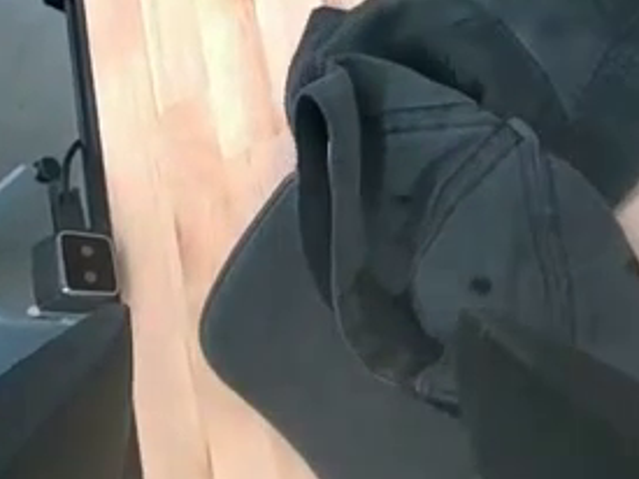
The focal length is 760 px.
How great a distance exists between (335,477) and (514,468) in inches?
12.24

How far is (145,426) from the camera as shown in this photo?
0.48 metres

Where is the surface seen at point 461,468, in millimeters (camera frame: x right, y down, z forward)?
(64, 105, 359)

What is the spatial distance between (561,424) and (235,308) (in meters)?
0.33

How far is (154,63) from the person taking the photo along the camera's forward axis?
52.7 centimetres

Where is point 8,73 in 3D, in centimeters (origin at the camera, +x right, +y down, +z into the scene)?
(-85.1, -45.4, 195.9)

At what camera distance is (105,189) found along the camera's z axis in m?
0.53

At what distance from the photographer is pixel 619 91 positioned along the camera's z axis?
0.33m

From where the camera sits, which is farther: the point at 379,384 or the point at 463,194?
the point at 379,384

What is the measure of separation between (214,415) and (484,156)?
250 mm

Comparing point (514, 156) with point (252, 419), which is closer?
point (514, 156)

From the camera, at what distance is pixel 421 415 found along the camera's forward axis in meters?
0.37

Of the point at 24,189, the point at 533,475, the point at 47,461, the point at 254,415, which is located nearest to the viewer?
the point at 47,461

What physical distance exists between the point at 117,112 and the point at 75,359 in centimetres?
48.6

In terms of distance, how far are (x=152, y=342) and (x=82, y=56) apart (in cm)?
23.8

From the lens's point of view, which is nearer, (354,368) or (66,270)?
(354,368)

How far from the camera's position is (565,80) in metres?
0.32

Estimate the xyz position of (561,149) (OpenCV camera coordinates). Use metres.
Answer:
(0.101, -0.038, 0.330)

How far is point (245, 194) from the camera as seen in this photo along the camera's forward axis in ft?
1.54

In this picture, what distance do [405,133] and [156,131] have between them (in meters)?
0.27

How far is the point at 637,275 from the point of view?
0.32 meters

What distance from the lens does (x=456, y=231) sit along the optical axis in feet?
0.97

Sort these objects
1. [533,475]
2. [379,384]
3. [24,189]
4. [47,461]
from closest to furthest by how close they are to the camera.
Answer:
[47,461], [533,475], [379,384], [24,189]
